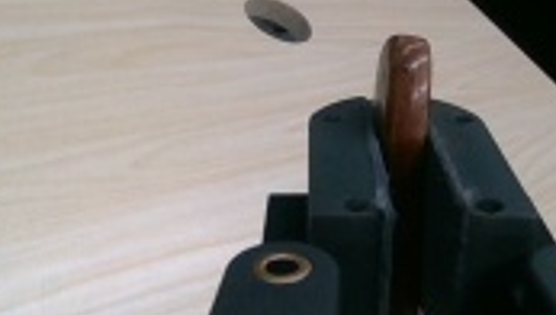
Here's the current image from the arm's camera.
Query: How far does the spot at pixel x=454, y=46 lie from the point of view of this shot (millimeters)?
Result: 559 mm
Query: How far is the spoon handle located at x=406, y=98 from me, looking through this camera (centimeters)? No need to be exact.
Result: 9 cm
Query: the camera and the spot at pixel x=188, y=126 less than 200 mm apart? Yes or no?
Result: No
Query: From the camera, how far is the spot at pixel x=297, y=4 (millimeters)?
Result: 500 mm
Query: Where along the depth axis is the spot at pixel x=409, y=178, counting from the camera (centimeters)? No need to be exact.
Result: 9 cm
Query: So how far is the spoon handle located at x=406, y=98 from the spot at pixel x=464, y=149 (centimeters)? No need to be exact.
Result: 1 cm
